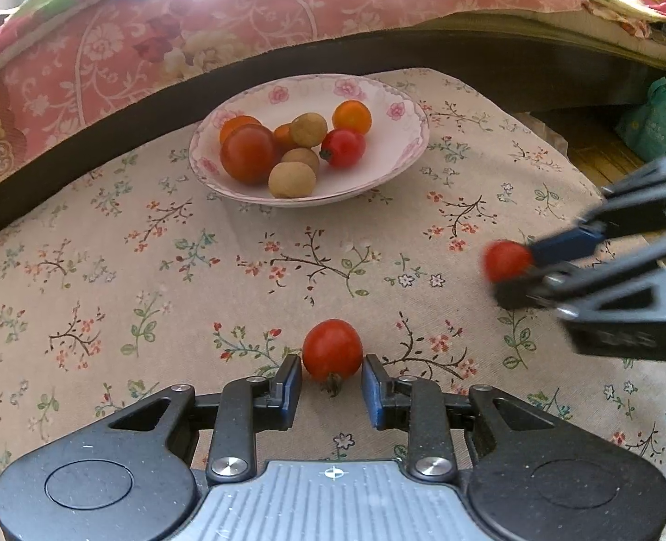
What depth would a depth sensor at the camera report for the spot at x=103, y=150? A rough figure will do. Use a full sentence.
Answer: The spot at x=103, y=150 sits 11 inches from the camera.
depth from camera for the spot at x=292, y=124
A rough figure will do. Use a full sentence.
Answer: The depth of the spot at x=292, y=124 is 9 inches.
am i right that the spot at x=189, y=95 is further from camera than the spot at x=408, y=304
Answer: Yes.
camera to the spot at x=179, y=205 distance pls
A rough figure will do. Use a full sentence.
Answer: From the viewpoint of this photo, the spot at x=179, y=205 is 10 inches away.
